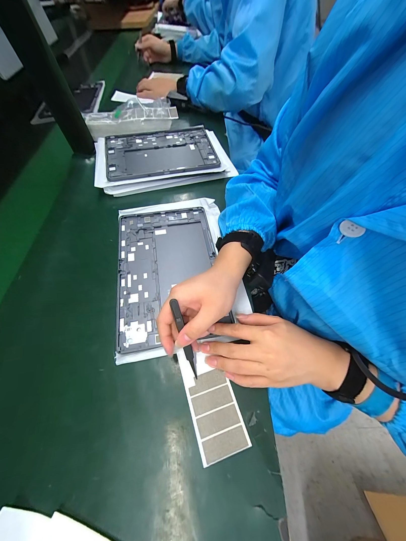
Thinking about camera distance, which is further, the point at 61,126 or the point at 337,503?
the point at 337,503

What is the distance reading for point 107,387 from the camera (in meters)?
0.26

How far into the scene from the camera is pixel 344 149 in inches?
7.17

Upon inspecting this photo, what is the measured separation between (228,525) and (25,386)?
27.6cm

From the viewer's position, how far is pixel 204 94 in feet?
1.85

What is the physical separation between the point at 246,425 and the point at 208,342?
103mm

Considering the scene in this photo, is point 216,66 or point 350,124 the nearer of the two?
point 350,124

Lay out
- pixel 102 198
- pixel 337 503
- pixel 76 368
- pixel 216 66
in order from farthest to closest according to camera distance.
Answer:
pixel 337 503, pixel 216 66, pixel 102 198, pixel 76 368

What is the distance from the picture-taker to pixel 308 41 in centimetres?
54.2

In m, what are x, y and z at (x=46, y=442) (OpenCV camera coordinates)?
(-0.178, 0.196, 0.225)

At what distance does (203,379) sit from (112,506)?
0.478 feet

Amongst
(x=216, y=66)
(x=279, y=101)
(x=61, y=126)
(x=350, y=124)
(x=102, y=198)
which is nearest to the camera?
(x=350, y=124)

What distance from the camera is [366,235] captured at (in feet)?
0.59

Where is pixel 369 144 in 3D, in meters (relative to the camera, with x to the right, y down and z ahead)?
(0.138, -0.105, 0.165)

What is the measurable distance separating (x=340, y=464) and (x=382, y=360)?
35.57 inches

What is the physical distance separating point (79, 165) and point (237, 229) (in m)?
0.44

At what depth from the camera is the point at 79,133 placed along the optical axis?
49.4cm

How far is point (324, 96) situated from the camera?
179 mm

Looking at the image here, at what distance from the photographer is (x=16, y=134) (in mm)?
782

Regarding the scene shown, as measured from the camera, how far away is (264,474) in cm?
21.5

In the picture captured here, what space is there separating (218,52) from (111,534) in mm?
1317

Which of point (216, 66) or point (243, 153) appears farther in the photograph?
point (243, 153)

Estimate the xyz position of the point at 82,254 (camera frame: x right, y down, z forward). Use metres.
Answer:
(-0.218, -0.029, 0.359)
